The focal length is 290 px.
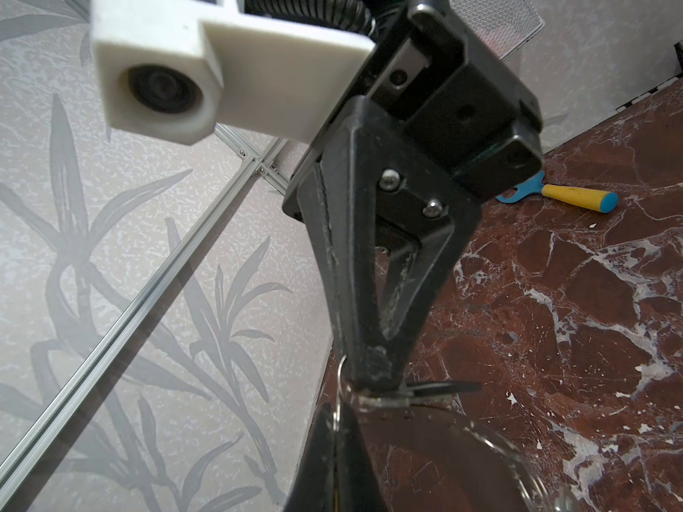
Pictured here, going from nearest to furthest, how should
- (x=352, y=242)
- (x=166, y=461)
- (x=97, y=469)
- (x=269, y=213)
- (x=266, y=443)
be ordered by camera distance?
(x=352, y=242)
(x=97, y=469)
(x=166, y=461)
(x=266, y=443)
(x=269, y=213)

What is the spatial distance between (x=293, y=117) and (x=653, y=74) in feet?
2.258

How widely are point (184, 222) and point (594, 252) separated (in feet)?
2.308

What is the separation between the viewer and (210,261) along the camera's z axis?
61.8 cm

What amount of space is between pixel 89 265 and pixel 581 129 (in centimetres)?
88.8

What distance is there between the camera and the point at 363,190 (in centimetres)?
9.4

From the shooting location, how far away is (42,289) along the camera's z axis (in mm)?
429

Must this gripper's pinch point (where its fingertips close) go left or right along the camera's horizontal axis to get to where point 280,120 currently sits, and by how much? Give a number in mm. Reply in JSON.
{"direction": "left", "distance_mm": 24}

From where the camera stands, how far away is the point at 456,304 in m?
0.489

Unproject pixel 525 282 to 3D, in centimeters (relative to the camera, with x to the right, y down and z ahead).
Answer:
(26.5, 3.6, 41.7)

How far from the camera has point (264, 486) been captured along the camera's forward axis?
0.532m

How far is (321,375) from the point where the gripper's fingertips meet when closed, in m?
0.630

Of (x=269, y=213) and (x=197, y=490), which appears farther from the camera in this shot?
(x=269, y=213)

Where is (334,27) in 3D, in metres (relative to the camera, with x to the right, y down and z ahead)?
(-0.003, -0.079, 0.106)

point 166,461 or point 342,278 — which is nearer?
point 342,278

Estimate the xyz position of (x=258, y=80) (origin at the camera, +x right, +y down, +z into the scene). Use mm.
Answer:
(-30, -59, 103)

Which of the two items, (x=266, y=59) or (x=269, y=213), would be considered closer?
(x=266, y=59)

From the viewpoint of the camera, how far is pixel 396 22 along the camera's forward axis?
0.090m

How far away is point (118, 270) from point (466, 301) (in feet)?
1.974

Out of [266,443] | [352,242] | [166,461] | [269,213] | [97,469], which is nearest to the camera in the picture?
[352,242]

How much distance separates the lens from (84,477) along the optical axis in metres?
0.391

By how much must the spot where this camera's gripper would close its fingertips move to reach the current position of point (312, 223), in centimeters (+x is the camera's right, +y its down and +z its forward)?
(-0.9, -6.2, 1.9)

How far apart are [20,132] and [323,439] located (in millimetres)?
711

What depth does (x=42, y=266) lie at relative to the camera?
43.8 cm

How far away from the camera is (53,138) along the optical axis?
50.3cm

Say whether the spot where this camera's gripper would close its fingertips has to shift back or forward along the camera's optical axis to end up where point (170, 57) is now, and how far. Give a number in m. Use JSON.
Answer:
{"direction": "back", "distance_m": 0.018}

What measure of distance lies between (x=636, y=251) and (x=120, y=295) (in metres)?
0.743
